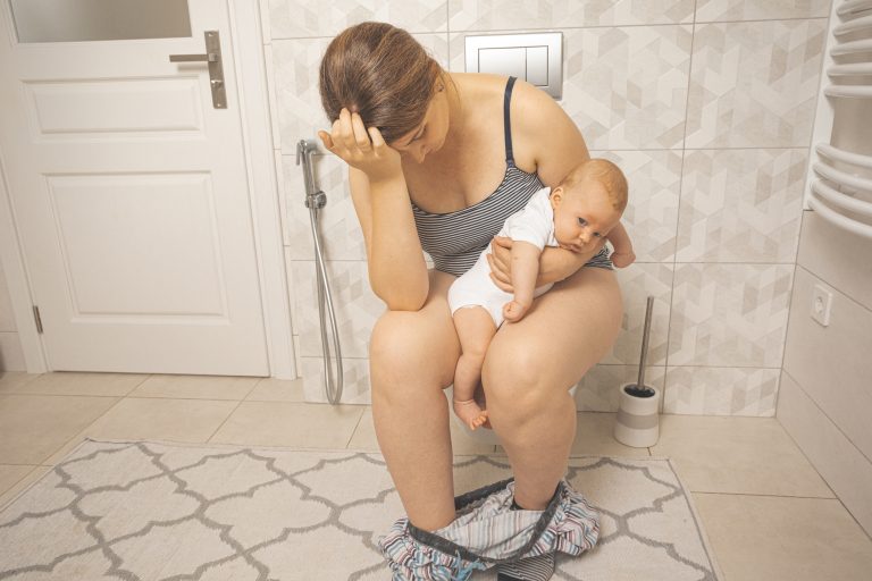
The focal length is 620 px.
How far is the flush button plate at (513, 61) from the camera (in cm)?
151.6
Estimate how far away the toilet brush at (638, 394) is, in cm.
159.4
